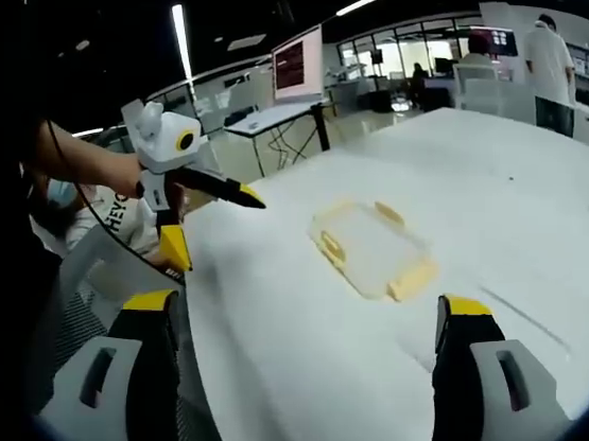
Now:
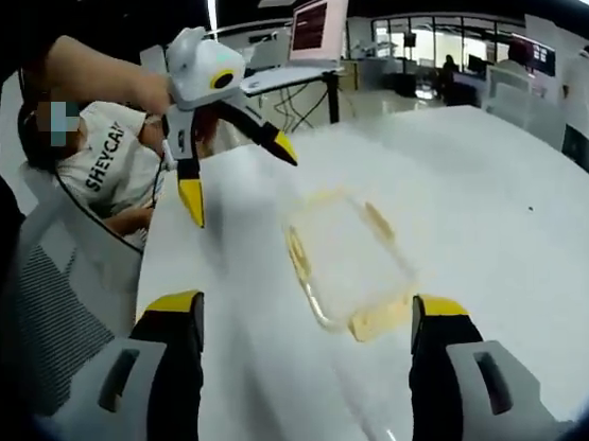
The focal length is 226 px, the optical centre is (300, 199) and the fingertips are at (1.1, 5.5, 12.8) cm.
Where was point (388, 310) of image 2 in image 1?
[416, 272]
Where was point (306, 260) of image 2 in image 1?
[341, 251]
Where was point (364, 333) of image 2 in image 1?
[401, 292]
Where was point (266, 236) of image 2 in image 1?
[298, 246]
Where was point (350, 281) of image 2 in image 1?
[378, 261]
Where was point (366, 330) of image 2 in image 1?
[402, 290]
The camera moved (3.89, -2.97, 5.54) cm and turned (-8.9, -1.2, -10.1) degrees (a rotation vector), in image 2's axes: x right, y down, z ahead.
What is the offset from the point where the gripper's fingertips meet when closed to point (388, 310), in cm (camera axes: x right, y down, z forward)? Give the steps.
Same point in image 1: (416, 272)
Lens distortion: significant, but it mostly cancels in the depth
With the camera's turn undone = (416, 272) rotated by (8.9, 1.2, 10.1) degrees = (406, 254)
Disparity in y = 254 − 310 = -56 px
Pixels from centre = 254 − 199 = 55 px
Depth = (focal length × move down − pixels from centre × move ahead) ÷ disparity = (226 × (-2.97) − 55 × 5.54) ÷ (-56) = (-671.22 − 304.7) ÷ (-56) = -975.92 ÷ (-56) = 17.4 cm
Right of the camera ≈ 7.8 cm
Down from the camera ≈ 10.0 cm
From the fingertips = (right, down, depth) − fingertips = (7.8, 10.0, 17.4) − (1.1, 5.5, 12.8) = (6.7, 4.5, 4.6) cm
Between the fingers? no
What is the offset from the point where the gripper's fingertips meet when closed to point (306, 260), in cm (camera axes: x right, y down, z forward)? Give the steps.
Same point in image 1: (341, 251)
Lens distortion: small
With the camera's turn undone = (341, 251) rotated by (8.9, 1.2, 10.1) degrees = (338, 222)
Disparity in y = 222 − 260 = -38 px
Pixels from centre = 222 − 199 = 23 px
Depth = (focal length × move down − pixels from centre × move ahead) ÷ disparity = (226 × (-2.97) − 23 × 5.54) ÷ (-38) = (-671.22 − 127.42) ÷ (-38) = -798.64 ÷ (-38) = 21.0 cm
Right of the camera = (x − centre x) × depth ÷ focal length = (306 − 300) × 21.0 ÷ 226 = 0.6 cm
Down from the camera = (y − centre y) × depth ÷ focal length = (260 − 199) × 21.0 ÷ 226 = 5.7 cm
From the fingertips = (right, down, depth) − fingertips = (0.6, 5.7, 21.0) − (1.1, 5.5, 12.8) = (-0.5, 0.2, 8.2) cm
Between the fingers? no
